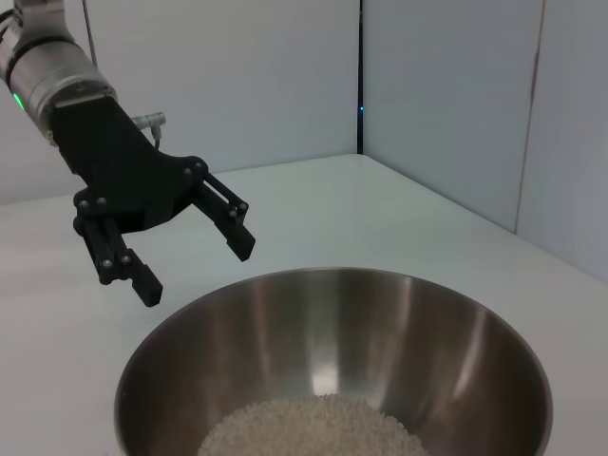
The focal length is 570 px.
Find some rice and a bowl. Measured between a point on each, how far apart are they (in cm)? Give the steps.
Rice: pixel (313, 428), depth ~ 37.2 cm
Bowl: pixel (380, 324), depth ~ 40.4 cm
Gap in the image plane ~ 7.7 cm
Depth gap = 40.4 - 37.2 = 3.2 cm
Straight-line distance = sqrt(gap in the image plane**2 + depth gap**2) = sqrt(7.7**2 + 3.2**2) = 8.3 cm
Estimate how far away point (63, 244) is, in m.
0.668
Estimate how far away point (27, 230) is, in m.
0.709
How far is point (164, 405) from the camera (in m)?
0.341
